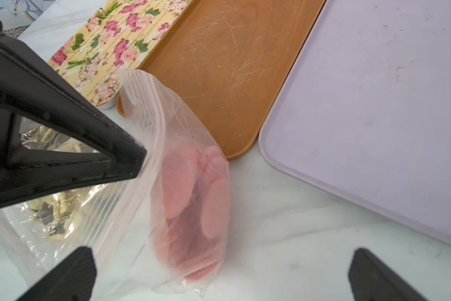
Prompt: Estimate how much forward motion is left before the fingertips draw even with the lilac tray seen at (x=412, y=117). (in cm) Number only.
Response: 16.8

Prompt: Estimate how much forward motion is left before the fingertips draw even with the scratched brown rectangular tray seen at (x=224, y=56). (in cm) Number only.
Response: 31.5

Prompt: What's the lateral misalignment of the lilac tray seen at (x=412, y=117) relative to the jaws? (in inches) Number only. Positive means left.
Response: -7.2

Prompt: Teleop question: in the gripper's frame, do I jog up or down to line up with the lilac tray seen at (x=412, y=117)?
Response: down

